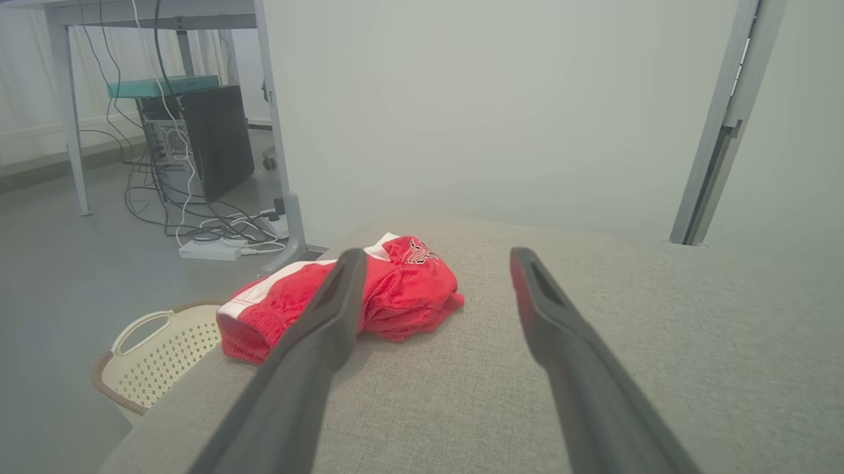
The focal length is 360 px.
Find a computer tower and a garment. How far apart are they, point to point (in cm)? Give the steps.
Computer tower: at (198, 145), depth ≈ 150.4 cm
Garment: at (410, 289), depth ≈ 28.7 cm
Offset in the image plane ≈ 110.6 cm
Depth offset = 150.4 - 28.7 = 121.7 cm
Total distance = √(offset in the image plane² + depth offset²) = √(110.6² + 121.7²) = 164.4 cm
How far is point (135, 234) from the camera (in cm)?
133.0
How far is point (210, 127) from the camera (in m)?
1.593
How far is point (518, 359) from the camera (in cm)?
27.5
